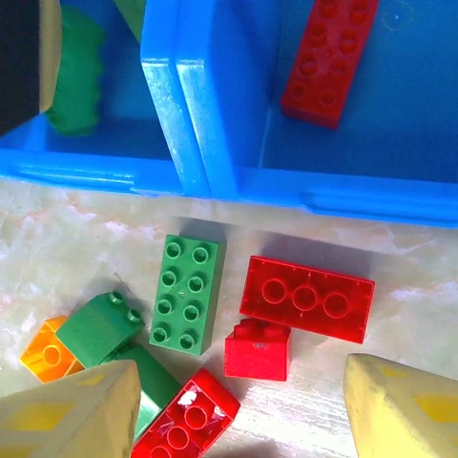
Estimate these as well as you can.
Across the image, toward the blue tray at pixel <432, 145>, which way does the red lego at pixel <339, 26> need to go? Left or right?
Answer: Right
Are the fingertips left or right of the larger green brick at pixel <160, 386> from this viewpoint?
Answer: Right
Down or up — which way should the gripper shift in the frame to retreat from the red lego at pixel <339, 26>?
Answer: Down
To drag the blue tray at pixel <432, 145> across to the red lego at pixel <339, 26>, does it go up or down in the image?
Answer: Up
